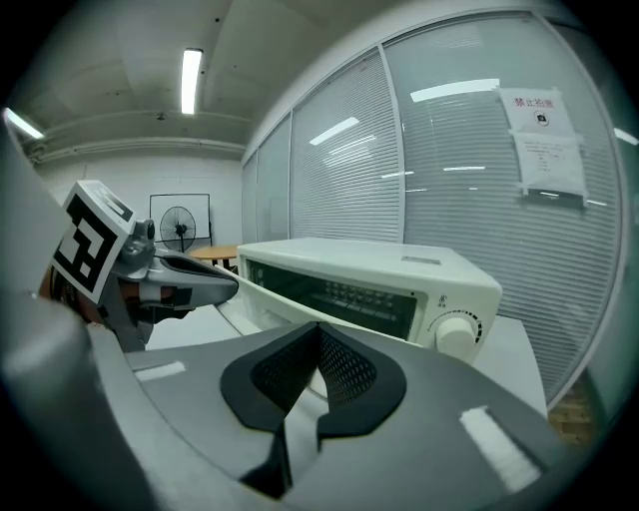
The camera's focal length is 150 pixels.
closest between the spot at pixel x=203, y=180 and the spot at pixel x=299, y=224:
spot at pixel x=299, y=224
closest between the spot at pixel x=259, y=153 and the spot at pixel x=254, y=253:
spot at pixel x=254, y=253
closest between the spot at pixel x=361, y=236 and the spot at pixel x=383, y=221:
spot at pixel x=383, y=221
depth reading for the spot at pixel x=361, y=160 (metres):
0.794
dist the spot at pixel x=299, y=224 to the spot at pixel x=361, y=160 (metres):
0.757
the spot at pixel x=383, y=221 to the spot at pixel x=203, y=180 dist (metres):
3.497
